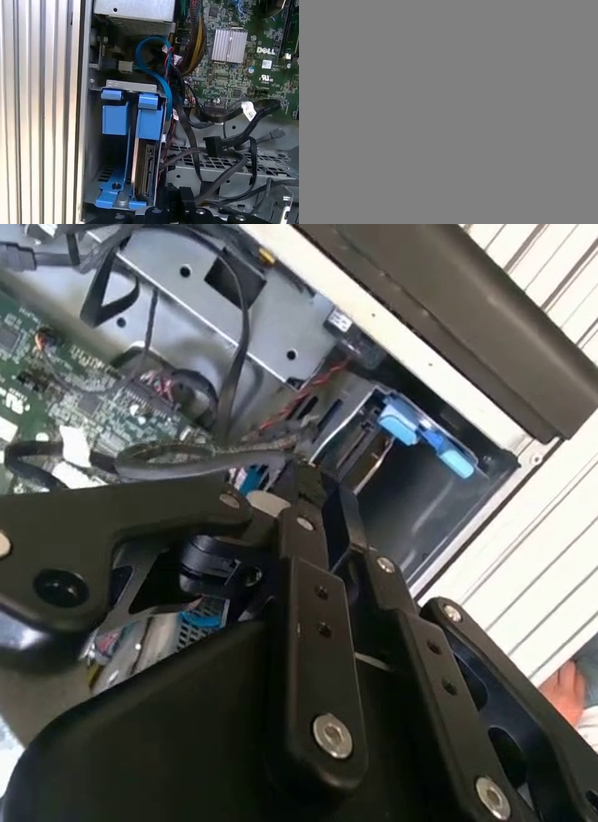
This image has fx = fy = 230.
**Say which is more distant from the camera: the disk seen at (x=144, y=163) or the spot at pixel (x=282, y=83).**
The spot at pixel (x=282, y=83)

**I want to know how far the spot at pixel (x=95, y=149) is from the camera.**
10.0 in

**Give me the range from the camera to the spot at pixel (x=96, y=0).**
7.2 in

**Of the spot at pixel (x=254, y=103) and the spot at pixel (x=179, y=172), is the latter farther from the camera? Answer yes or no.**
No

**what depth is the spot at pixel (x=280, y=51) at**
12.6 in

